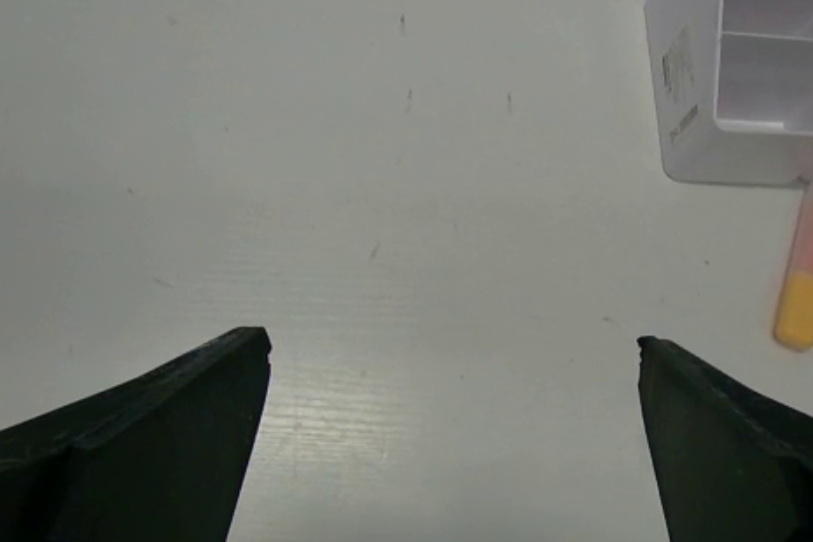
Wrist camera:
Find: distance between gripper tips and the peach-and-yellow highlighter at (x=810, y=264).
Options: 0.136 meters | 0.346 meters | 0.217 meters | 0.085 meters

0.346 meters

